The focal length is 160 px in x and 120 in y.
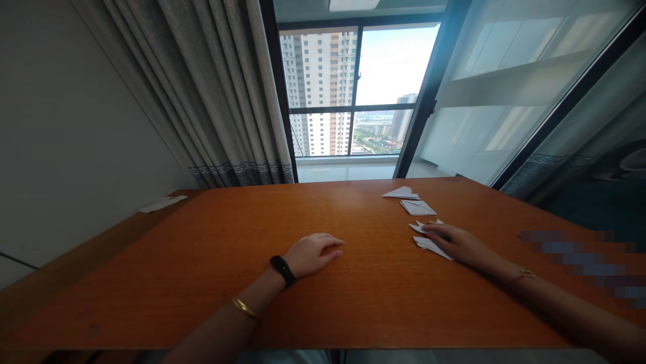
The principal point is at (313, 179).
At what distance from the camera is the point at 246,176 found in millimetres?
1183

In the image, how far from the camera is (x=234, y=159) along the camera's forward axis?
3.489 ft

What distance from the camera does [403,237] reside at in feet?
1.30

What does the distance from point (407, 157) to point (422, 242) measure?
1.13m

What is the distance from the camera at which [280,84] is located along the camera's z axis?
908mm

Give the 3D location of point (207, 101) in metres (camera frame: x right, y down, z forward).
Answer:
(-0.548, -0.535, 0.807)

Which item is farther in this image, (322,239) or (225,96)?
(225,96)

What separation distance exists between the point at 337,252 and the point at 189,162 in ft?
4.09

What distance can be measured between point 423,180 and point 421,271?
2.238 ft

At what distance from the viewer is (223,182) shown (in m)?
1.17

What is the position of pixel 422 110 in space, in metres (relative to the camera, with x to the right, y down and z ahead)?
(0.725, -0.603, 1.032)

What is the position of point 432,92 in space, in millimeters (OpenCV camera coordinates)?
(734, -707, 956)

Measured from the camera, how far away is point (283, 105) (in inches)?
37.61

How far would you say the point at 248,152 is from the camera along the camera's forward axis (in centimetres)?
106.4

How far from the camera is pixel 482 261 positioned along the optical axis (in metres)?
0.29

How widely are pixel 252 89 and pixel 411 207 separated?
0.96 m

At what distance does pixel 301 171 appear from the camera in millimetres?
3102

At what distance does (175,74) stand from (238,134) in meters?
0.42

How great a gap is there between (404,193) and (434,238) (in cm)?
24.5
